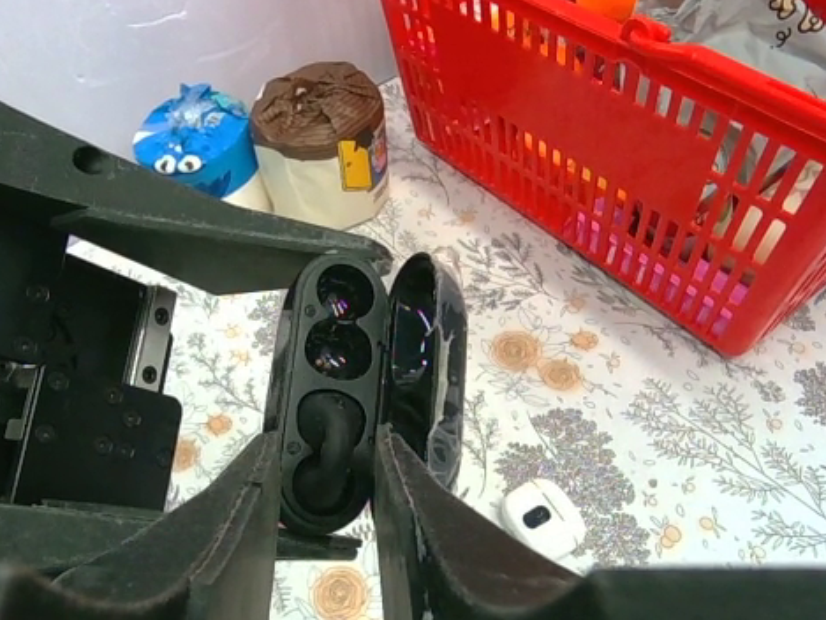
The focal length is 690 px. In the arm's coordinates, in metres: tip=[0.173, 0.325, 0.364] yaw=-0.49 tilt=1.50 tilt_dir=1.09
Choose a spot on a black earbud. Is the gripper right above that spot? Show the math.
Black earbud: at (339, 451)
Going straight down, the gripper lands at: (330, 458)
Gap right in the image ≈ 0.002 m
Gap up in the image ≈ 0.001 m
Image right, in the arm's axes = (cos(yaw), sin(yaw)) = (cos(-0.49), sin(-0.49)) = (0.882, -0.471)
Image up, in the arm's axes = (-sin(yaw), cos(yaw)) = (0.471, 0.882)
Move = gap right · image right + gap up · image up = 0.002 · (0.882, -0.471) + 0.001 · (0.471, 0.882) = (0.002, 0.000) m
Goal = tip + move = (0.173, 0.325) + (0.002, 0.000) = (0.175, 0.325) m
Distance to move = √(0.002² + 0.000²) = 0.002 m
Lined up (within 0.02 m)? 0.002 < 0.02, so yes
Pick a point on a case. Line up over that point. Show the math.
Case: at (339, 337)
Going straight down, the gripper lands at: (330, 458)
Gap right in the image ≈ 0.003 m
Gap up in the image ≈ 0.030 m
Image right, in the arm's axes = (cos(yaw), sin(yaw)) = (cos(-0.49), sin(-0.49)) = (0.882, -0.471)
Image up, in the arm's axes = (-sin(yaw), cos(yaw)) = (0.471, 0.882)
Move = gap right · image right + gap up · image up = 0.003 · (0.882, -0.471) + 0.030 · (0.471, 0.882) = (0.017, 0.025) m
Goal = tip + move = (0.173, 0.325) + (0.017, 0.025) = (0.190, 0.350) m
Distance to move = √(0.017² + 0.025²) = 0.030 m
Lined up before moving (within 0.02 m)? 0.030 ≥ 0.02, so no
